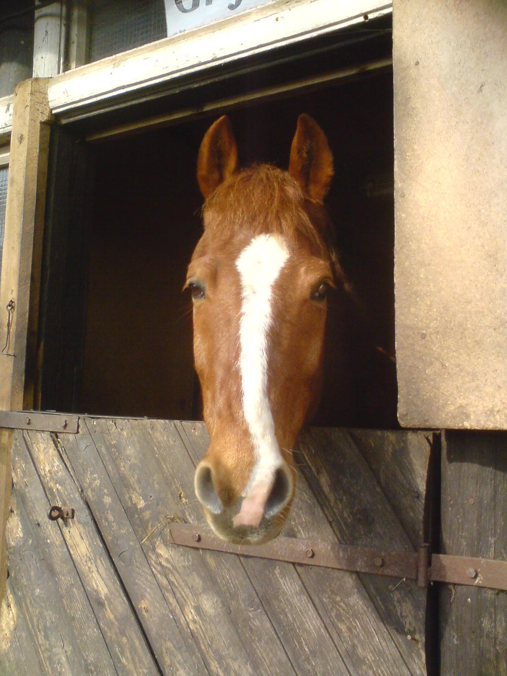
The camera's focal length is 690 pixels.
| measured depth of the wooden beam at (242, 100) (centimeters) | 148.7 |
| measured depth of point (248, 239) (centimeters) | 128.3 |
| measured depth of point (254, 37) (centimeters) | 135.7 |
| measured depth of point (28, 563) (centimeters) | 154.2 |
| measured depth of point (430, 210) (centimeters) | 113.0 |
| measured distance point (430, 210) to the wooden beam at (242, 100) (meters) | 0.563 |
